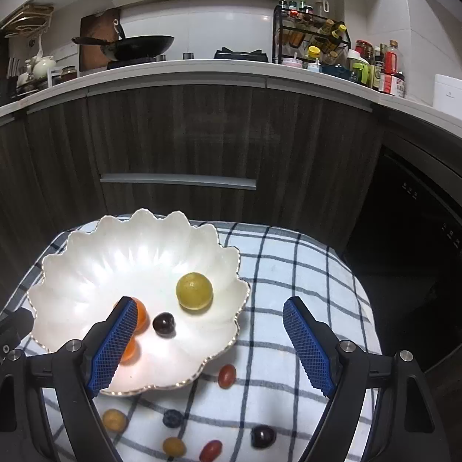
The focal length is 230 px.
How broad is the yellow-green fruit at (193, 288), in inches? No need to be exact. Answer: Approximately 2 in.
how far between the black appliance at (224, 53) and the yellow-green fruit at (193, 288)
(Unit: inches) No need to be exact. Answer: ~32 in
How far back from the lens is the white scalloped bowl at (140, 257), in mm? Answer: 358 mm or so.
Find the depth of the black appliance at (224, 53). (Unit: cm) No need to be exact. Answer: 63 cm from the camera.
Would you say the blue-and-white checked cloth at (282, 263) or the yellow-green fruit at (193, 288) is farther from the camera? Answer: The blue-and-white checked cloth lies farther out.
